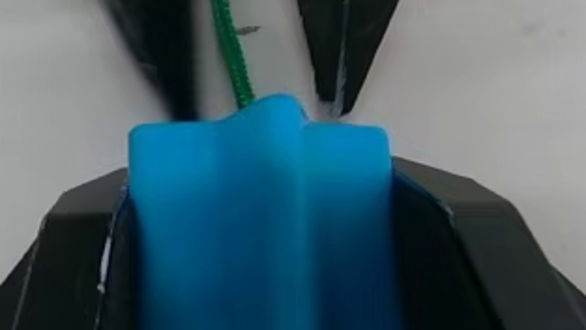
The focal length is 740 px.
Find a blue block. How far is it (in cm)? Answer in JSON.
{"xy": [264, 205], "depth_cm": 8.0}
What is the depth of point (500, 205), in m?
0.074
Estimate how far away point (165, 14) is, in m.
0.088
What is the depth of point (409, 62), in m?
0.111
